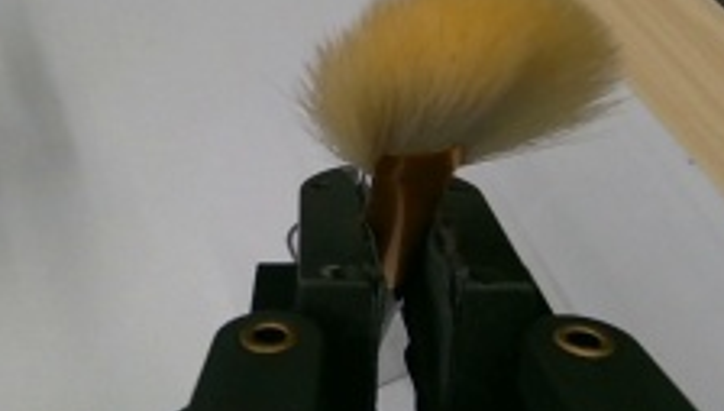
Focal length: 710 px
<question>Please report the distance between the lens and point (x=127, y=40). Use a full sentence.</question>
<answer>Measured from the camera, point (x=127, y=40) is 44.0 cm away.</answer>
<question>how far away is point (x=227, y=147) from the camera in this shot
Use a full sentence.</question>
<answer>The depth of point (x=227, y=147) is 40.0 cm.</answer>
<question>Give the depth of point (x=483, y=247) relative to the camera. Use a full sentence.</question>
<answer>The range from the camera to point (x=483, y=247) is 8.6 cm.</answer>
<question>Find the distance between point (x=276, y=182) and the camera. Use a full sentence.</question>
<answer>The image puts point (x=276, y=182) at a depth of 38.8 cm.</answer>
